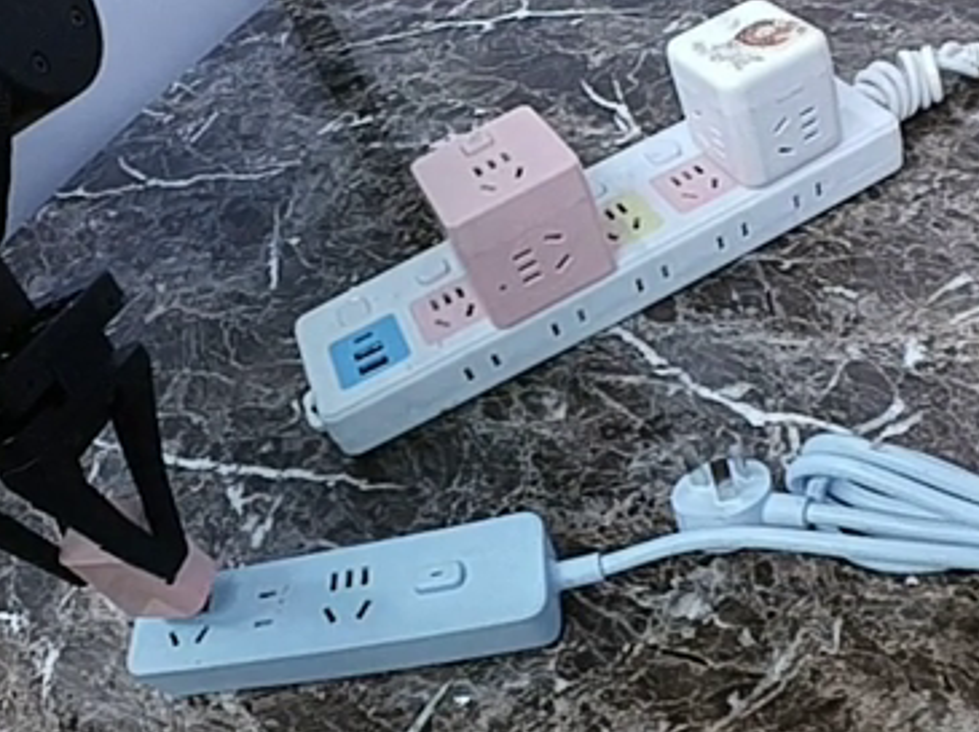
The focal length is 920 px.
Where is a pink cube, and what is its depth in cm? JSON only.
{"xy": [510, 210], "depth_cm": 35.0}
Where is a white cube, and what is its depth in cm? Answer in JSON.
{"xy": [755, 92], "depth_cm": 34.3}
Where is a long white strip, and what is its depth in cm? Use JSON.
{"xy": [650, 272], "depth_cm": 38.8}
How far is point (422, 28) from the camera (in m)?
0.698
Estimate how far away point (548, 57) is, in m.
0.591
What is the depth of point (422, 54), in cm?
66.7
